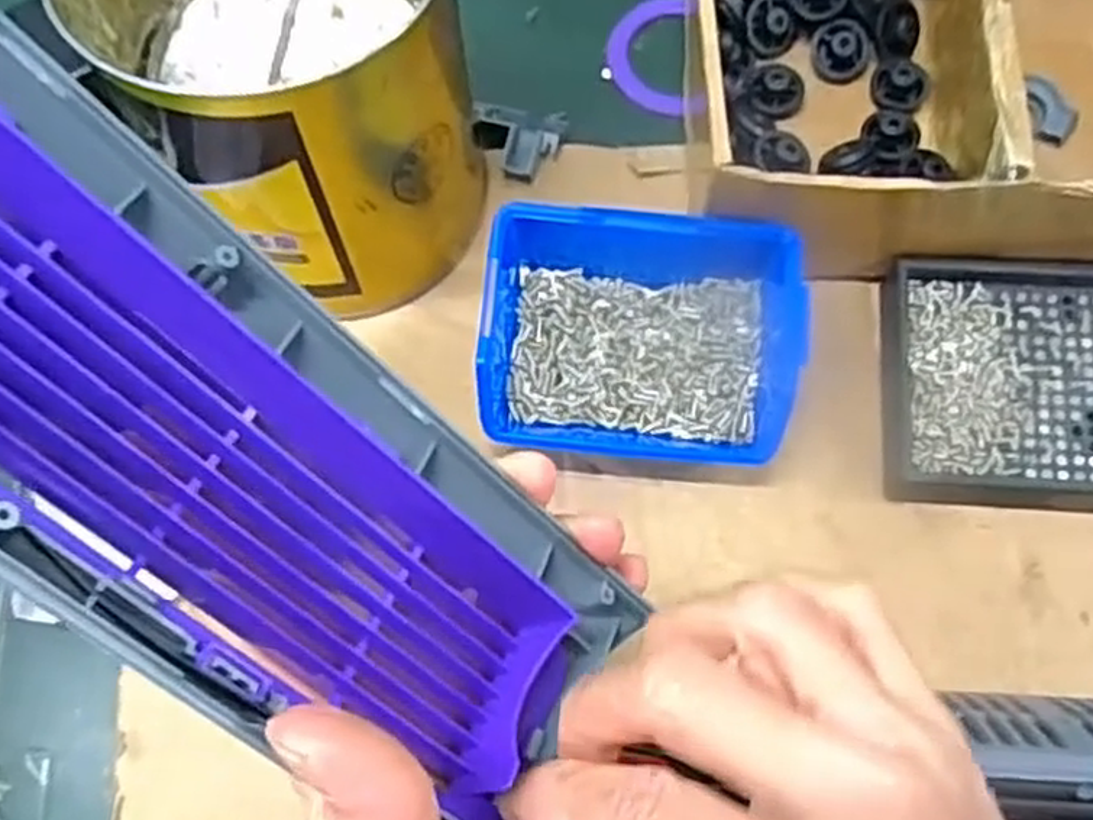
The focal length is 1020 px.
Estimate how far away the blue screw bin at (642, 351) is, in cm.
37.3
